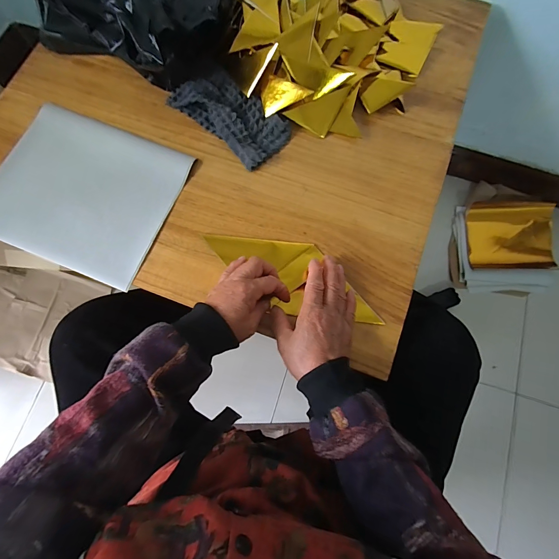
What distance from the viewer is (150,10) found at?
1.253 ft

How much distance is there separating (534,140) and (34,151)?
3.574 ft

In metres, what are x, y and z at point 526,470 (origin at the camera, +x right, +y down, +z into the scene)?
(1.234, 0.955, 1.559)

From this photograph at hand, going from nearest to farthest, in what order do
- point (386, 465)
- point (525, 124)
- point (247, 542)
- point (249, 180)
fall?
point (247, 542) < point (386, 465) < point (249, 180) < point (525, 124)

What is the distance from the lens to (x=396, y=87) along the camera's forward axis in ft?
1.487

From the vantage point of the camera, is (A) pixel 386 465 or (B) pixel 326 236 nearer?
(A) pixel 386 465

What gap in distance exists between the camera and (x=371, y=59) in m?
0.458

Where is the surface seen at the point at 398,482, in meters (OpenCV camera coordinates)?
(0.108, 0.184, 0.283)

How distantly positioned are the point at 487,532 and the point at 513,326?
52.3 cm

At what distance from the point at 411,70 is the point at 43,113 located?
557 millimetres

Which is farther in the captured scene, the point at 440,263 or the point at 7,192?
the point at 440,263

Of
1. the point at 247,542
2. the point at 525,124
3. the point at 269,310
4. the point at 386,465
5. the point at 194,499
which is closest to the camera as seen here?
the point at 247,542

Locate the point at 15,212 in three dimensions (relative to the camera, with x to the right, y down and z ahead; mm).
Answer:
(-365, -92, 431)

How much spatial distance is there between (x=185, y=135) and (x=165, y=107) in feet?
0.200

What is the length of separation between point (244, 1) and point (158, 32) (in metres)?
0.146

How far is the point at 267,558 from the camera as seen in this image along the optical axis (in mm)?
209

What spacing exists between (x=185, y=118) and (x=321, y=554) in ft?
1.730

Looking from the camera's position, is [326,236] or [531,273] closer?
[326,236]

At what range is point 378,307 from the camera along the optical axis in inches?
15.85

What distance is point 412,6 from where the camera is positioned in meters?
0.507

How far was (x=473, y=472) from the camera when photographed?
844mm

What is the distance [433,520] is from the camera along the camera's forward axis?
0.854 ft

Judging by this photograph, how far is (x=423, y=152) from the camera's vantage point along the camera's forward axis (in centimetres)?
46.3
